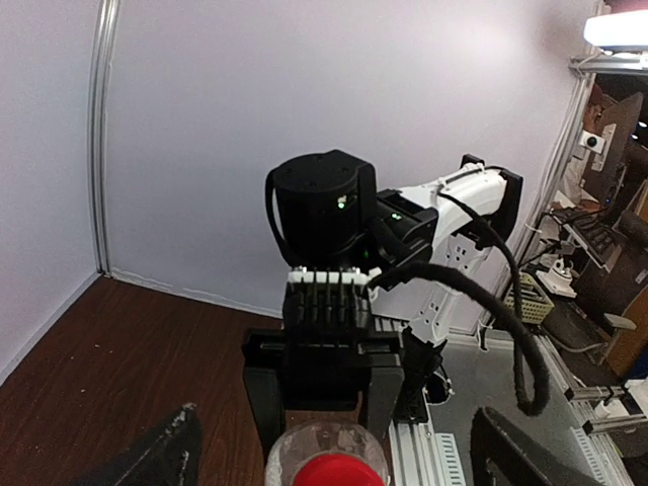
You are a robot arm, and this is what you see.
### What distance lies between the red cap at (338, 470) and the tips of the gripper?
roughly 0.7 in

